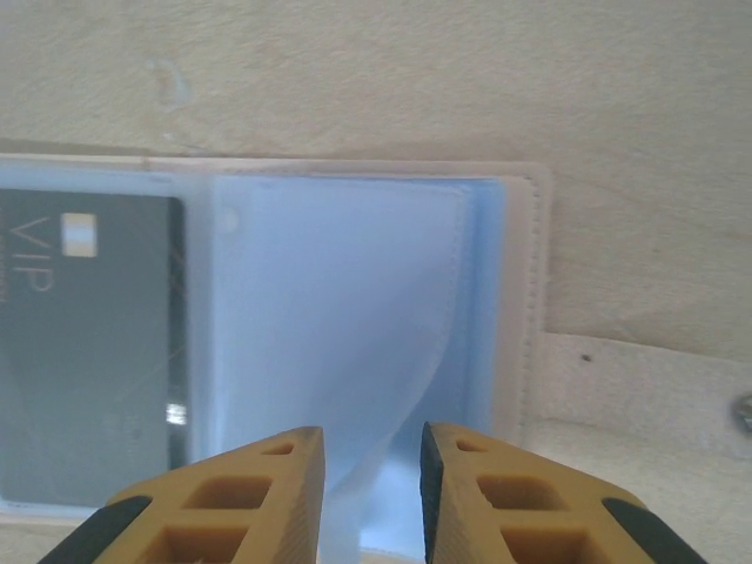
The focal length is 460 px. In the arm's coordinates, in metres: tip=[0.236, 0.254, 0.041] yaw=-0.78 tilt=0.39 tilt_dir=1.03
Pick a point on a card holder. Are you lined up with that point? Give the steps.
Card holder: at (342, 306)
Where the gripper would land: (386, 405)
Gap right in the image ≈ -0.012 m
Gap up in the image ≈ 0.025 m
Image right, in the arm's axes = (cos(yaw), sin(yaw)) = (cos(-0.78), sin(-0.78)) = (0.711, -0.703)
Image up, in the arm's axes = (-sin(yaw), cos(yaw)) = (0.703, 0.711)
Move = gap right × image right + gap up × image up = -0.012 × (0.711, -0.703) + 0.025 × (0.703, 0.711) = (0.009, 0.026) m
Target = tip + move = (0.236, 0.254) + (0.009, 0.026) = (0.245, 0.280) m
Distance to move = √(0.009² + 0.026²) = 0.028 m
Lined up (within 0.02 m)? 0.028 ≥ 0.02, so no
